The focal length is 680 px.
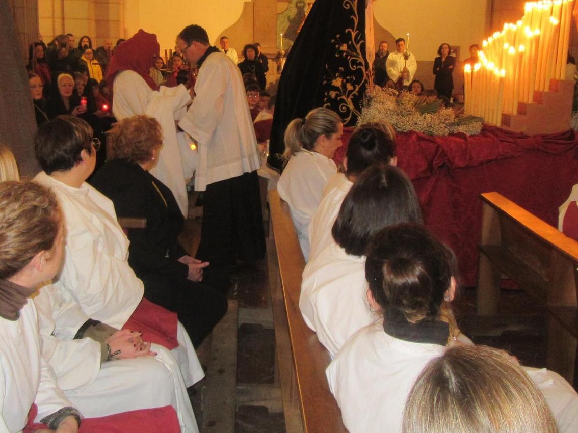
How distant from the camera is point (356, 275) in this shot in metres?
2.17

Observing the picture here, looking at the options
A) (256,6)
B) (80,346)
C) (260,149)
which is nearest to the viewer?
(80,346)

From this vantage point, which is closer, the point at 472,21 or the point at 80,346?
the point at 80,346

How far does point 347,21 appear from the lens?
4608mm

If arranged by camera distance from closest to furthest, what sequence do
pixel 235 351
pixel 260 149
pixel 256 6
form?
pixel 235 351 → pixel 260 149 → pixel 256 6

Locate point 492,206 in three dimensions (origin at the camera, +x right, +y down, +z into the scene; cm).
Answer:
(120, -7, 413)

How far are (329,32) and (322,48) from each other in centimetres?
12

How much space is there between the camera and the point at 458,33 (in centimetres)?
1466

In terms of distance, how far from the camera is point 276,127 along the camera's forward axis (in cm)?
486

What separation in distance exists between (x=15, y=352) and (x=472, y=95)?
4648 millimetres

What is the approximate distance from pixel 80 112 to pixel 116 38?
23.5 ft

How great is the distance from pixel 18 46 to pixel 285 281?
1.53 metres

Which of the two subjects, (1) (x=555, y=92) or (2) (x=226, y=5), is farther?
(2) (x=226, y=5)

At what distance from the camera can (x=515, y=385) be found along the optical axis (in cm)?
99

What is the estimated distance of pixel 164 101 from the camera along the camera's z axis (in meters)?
4.92

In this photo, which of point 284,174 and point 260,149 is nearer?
point 284,174

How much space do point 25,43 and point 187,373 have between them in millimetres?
4981

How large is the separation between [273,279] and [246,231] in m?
1.33

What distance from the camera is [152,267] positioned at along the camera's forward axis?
3.25 m

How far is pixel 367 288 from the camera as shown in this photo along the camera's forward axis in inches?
77.0

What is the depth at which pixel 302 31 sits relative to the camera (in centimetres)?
467

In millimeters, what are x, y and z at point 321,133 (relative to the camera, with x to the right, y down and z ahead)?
(183, -467, 3839)

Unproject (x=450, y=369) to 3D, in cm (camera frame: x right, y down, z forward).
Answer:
(23, 22, 101)
